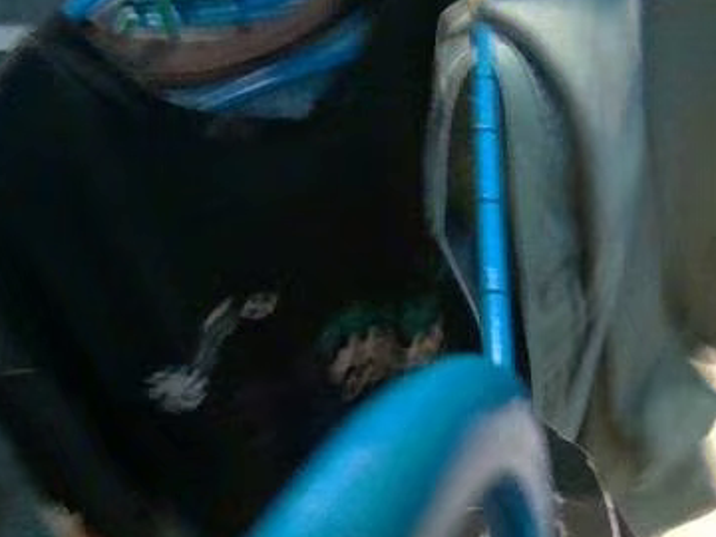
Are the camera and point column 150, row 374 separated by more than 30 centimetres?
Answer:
Yes.
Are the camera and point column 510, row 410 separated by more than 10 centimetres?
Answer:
No.
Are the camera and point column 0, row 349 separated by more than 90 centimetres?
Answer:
No.
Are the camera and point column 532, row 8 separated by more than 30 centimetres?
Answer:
No.
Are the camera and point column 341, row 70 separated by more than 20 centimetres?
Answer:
Yes.
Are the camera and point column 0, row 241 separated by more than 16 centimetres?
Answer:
Yes.
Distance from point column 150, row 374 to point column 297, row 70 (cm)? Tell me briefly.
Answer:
About 18.6 centimetres, straight-line.
